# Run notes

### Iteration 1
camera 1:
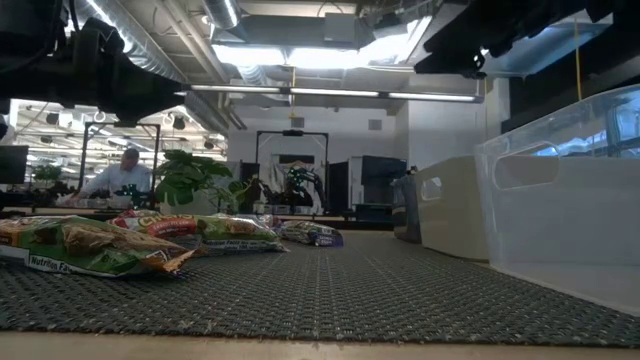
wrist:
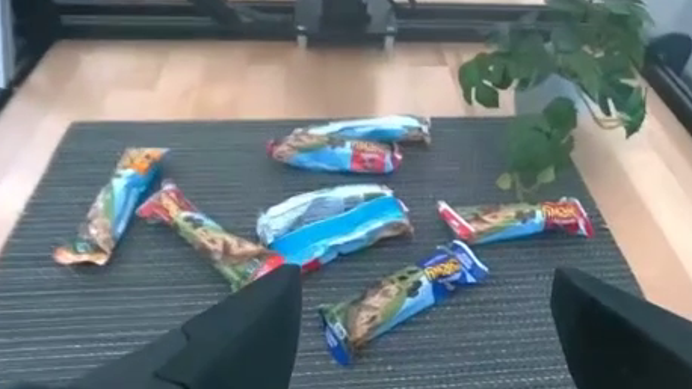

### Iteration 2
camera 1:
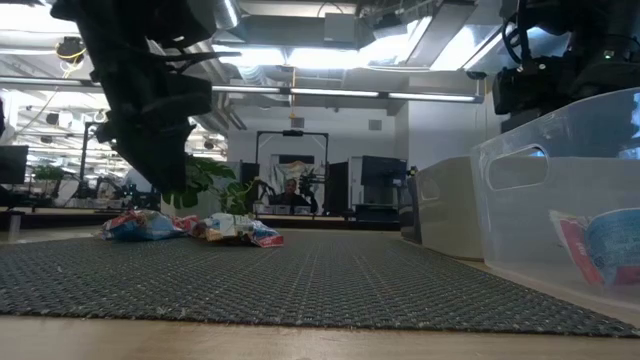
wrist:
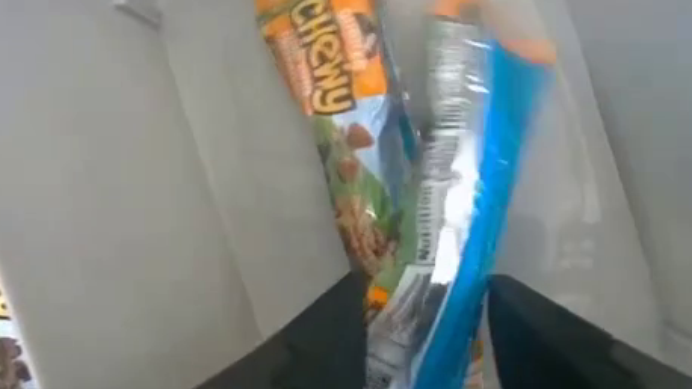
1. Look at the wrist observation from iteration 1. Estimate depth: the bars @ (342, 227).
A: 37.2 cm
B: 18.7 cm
A
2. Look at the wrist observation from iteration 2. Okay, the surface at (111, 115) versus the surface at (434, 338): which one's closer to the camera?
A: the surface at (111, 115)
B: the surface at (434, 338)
B
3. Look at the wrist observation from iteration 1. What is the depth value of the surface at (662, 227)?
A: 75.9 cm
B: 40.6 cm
B
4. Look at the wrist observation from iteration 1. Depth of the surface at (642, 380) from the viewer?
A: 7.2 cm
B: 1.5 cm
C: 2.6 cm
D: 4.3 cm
A
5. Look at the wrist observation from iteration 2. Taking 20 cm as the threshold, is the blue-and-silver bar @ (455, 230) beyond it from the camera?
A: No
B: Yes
A
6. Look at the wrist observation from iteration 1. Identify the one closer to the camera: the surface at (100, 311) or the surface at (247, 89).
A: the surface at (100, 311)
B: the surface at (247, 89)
A
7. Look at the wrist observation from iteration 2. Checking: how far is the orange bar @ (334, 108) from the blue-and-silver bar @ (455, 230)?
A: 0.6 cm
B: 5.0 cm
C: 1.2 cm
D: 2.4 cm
B
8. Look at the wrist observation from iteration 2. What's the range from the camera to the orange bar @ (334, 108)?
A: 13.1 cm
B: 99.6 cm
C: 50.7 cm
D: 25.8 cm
A
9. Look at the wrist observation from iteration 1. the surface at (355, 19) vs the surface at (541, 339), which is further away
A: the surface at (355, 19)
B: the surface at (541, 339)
A
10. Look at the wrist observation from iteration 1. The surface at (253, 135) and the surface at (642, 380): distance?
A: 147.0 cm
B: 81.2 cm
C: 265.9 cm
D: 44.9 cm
D
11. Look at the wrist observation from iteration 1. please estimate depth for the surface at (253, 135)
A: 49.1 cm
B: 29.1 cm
A
